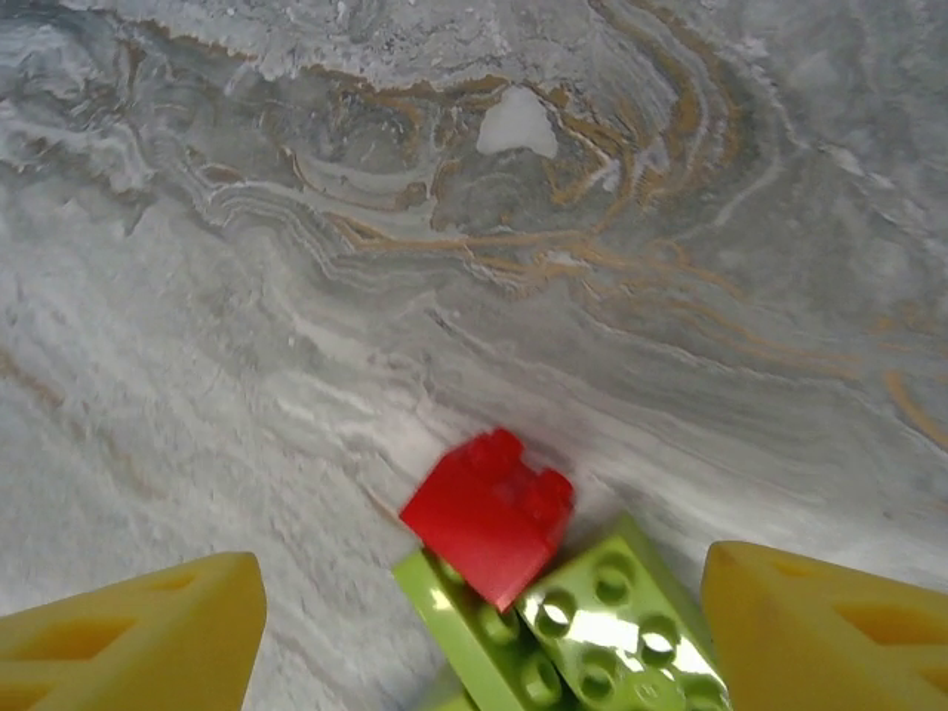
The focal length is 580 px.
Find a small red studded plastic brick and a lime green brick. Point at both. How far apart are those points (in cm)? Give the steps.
Small red studded plastic brick: at (492, 517), depth ≈ 12.7 cm
Lime green brick: at (495, 658), depth ≈ 12.8 cm
Difference in the image plane ≈ 3.2 cm
Depth difference = 12.8 − 12.7 = 0.1 cm
Distance = √(difference in the image plane² + depth difference²) = √(3.2² + 0.1²) = 3.2 cm
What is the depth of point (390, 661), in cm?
16.8
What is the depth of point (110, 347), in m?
0.197
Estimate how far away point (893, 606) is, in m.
0.070
